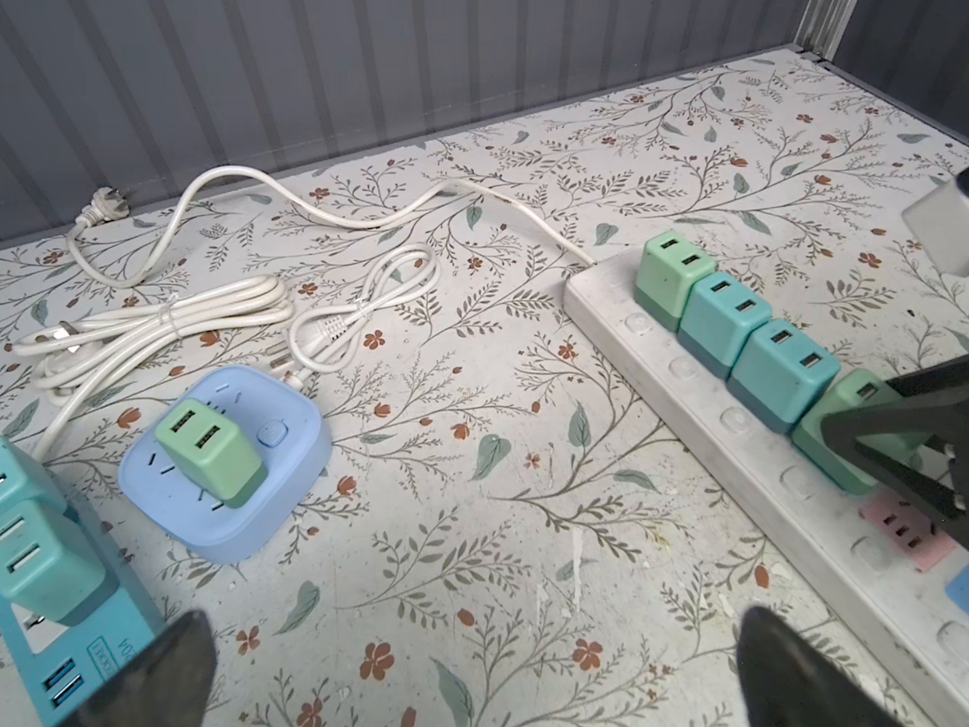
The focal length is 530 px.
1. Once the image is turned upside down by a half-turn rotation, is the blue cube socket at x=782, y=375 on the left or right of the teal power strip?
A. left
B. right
A
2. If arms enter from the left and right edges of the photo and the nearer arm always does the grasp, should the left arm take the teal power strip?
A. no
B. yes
B
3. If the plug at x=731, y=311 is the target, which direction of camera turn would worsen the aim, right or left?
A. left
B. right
A
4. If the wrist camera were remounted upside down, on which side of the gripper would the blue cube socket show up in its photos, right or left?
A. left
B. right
A
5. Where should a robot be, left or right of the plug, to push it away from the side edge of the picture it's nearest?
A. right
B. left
A
